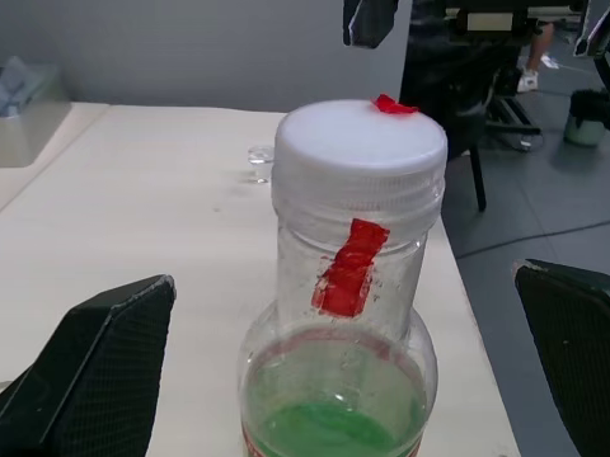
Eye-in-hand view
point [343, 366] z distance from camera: 13 centimeters
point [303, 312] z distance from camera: 13 centimeters
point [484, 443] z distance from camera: 26 centimeters
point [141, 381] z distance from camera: 8 centimeters
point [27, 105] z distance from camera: 51 centimeters
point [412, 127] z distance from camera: 11 centimeters
